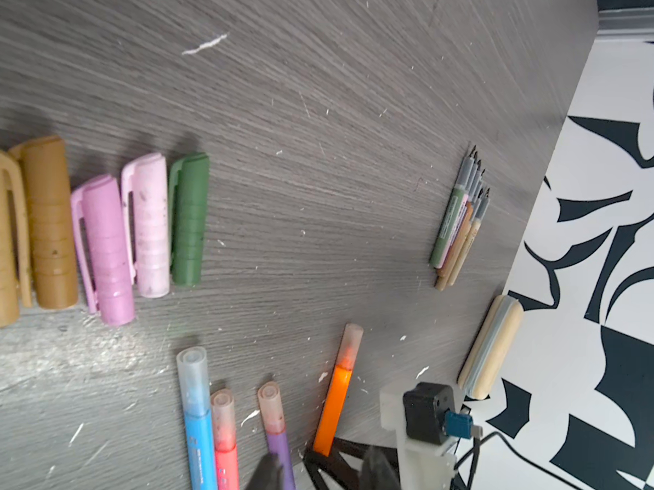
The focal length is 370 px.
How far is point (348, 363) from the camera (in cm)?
31.9
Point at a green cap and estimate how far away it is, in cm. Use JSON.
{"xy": [187, 180], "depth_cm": 16.2}
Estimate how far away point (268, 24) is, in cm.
17.8
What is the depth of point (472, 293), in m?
0.564
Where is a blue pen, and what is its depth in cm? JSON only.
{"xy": [191, 360], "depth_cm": 19.8}
